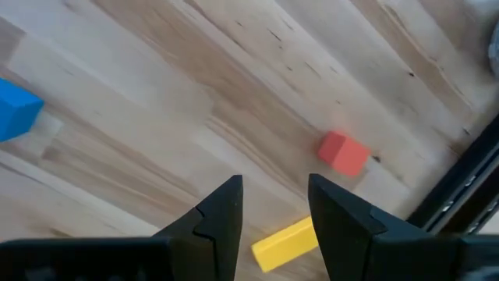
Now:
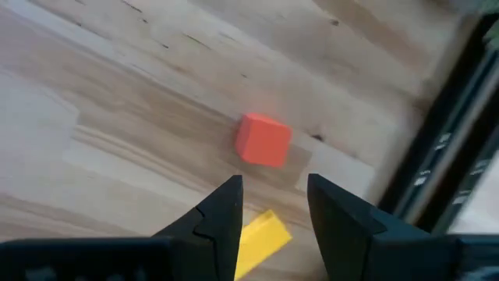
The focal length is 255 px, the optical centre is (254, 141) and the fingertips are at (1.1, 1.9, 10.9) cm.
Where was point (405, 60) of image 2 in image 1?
[455, 112]
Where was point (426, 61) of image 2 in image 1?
[470, 114]
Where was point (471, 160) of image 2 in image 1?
[489, 200]
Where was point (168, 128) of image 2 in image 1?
[273, 130]
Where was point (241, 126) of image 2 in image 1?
[326, 139]
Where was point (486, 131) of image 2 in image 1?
out of view
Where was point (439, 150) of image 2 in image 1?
[466, 187]
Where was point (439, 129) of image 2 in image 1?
[470, 170]
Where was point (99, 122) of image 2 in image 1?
[226, 115]
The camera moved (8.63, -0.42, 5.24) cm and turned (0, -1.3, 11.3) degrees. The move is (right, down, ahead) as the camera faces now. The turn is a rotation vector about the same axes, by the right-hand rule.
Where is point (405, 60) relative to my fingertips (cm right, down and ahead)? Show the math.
Same point in image 1: (455, 112)
Lens distortion: small
Without the rotation = (455, 112) rotated by (0, 1.3, -11.3) degrees = (455, 71)
Parallax in x = 455 − 405 = 50 px
Pixels from centre = 455 − 254 = 201 px
Depth = (focal length × move right − pixels from centre × move ahead) ÷ parallax = (255 × 8.63 − 201 × 5.24) ÷ 50 = (2200.65 − 1053.24) ÷ 50 = 1147.41 ÷ 50 = 22.9 cm
Right of the camera ≈ 13.7 cm
Down from the camera ≈ -7.4 cm
From the fingertips = (right, down, depth) − fingertips = (13.7, -7.4, 22.9) − (1.1, 1.9, 10.9) = (12.6, -9.3, 12.0) cm
Would closing now pinch that exact spot? no
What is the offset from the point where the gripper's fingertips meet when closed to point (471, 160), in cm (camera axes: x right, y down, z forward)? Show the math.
Same point in image 1: (489, 200)
Lens distortion: small
Without the rotation = (489, 200) rotated by (0, 1.3, -11.3) degrees = (507, 152)
Parallax in x = 507 − 471 = 36 px
Pixels from centre = 507 − 254 = 253 px
Depth = (focal length × move right − pixels from centre × move ahead) ÷ parallax = (255 × 8.63 − 253 × 5.24) ÷ 36 = (2200.65 − 1325.72) ÷ 36 = 874.93 ÷ 36 = 24.3 cm
Right of the camera ≈ 21.0 cm
Down from the camera ≈ 1.8 cm
From the fingertips = (right, down, depth) − fingertips = (21.0, 1.8, 24.3) − (1.1, 1.9, 10.9) = (19.9, -0.1, 13.4) cm
Would closing now pinch that exact spot? no
